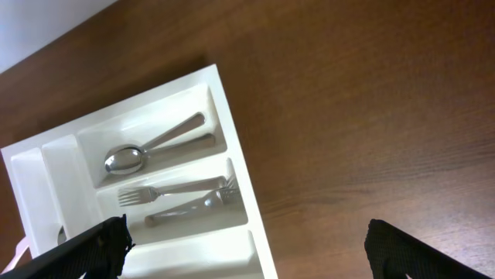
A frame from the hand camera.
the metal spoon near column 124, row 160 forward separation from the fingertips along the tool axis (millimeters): 288
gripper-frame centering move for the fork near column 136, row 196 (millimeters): left: 187 and down: 195
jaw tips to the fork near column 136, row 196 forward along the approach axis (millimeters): 273
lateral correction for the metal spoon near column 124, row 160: left
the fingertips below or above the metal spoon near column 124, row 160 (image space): below
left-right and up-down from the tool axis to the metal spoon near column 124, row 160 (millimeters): left: 201 and down: 132
